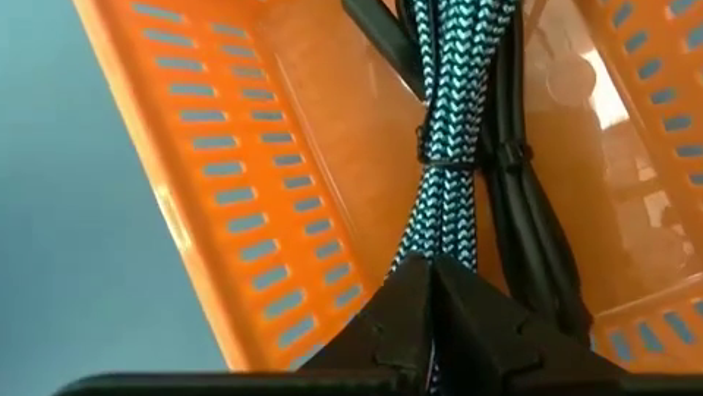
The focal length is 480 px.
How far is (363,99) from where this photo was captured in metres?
0.155

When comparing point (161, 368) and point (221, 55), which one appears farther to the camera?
point (161, 368)

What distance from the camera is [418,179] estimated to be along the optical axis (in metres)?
0.151

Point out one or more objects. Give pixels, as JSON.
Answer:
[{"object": "teal-green cable", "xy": [450, 113]}, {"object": "orange tray", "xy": [281, 187]}, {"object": "smooth black cable", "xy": [530, 201]}]

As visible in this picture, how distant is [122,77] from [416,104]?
3.31 inches

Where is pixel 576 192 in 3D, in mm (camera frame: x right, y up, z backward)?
(67, 2, -136)

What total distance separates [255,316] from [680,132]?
0.376 feet

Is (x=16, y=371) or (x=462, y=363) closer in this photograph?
(x=462, y=363)

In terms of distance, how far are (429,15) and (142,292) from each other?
0.515ft

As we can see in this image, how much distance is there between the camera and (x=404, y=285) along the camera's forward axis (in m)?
0.086

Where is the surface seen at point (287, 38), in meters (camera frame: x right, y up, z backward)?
(-0.021, 0.054, -0.163)

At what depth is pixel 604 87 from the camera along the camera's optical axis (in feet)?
0.430

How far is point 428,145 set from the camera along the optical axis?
0.113m

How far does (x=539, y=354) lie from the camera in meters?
0.060

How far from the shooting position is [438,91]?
0.112 metres

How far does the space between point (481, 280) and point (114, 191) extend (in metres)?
0.165

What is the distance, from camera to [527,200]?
0.377 ft

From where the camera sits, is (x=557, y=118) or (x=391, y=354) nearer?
(x=391, y=354)
